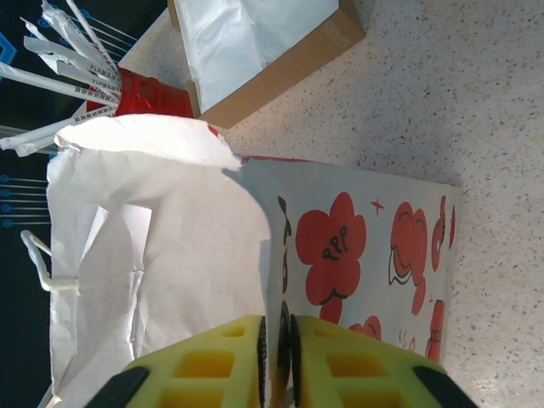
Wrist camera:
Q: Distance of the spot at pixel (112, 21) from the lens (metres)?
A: Looks like 0.578 metres.
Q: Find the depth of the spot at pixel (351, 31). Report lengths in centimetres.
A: Roughly 32.1 centimetres.
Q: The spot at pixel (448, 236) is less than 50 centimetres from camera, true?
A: Yes.
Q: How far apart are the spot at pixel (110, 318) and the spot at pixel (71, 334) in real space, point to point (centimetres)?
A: Best guess: 1.8 centimetres.
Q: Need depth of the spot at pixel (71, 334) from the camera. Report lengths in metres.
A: 0.152 metres from the camera.
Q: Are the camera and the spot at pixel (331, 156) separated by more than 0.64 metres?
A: No.
